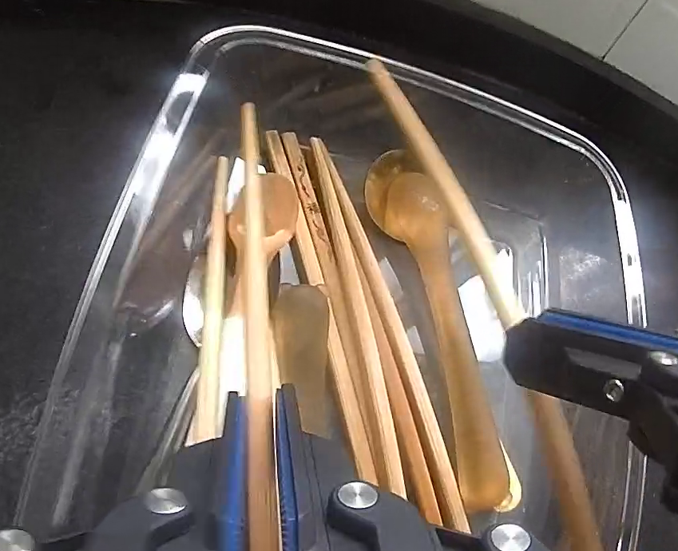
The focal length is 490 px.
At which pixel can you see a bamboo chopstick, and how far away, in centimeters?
(254, 243), 15.5 centimeters

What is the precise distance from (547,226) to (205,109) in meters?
0.18

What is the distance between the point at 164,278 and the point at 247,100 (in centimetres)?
8.9

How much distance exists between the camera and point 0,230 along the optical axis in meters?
0.17

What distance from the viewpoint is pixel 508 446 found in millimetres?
193

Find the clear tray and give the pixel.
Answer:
[126,243]

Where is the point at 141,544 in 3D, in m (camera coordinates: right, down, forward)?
(-0.029, 0.042, 0.063)

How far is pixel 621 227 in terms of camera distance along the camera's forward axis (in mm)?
202

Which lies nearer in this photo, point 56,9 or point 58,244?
point 58,244

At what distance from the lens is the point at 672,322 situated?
0.25m

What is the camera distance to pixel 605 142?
0.979 ft

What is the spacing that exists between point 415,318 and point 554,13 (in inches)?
8.25

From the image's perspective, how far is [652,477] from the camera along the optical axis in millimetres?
209

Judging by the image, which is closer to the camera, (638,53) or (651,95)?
(638,53)

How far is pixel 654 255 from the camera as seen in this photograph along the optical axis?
269 mm

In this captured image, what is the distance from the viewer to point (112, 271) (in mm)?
134

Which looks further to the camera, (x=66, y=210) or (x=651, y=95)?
(x=651, y=95)

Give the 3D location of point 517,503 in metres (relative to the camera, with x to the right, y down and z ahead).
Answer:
(0.078, 0.094, 0.182)

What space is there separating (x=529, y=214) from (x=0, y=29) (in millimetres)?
322
